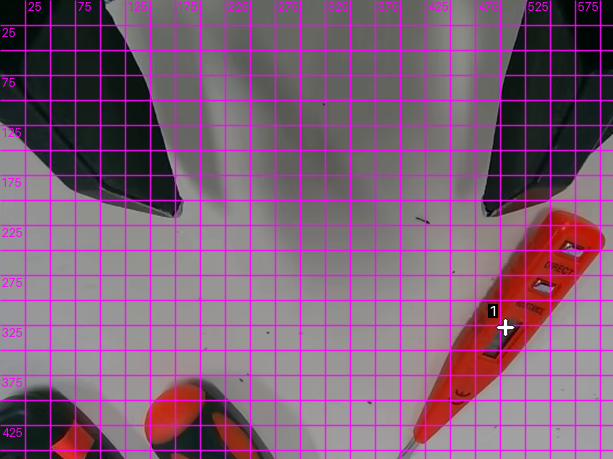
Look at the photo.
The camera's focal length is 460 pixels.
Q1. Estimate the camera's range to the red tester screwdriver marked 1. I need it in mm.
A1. Approx. 137 mm

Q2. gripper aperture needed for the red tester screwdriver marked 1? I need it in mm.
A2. Approx. 18 mm

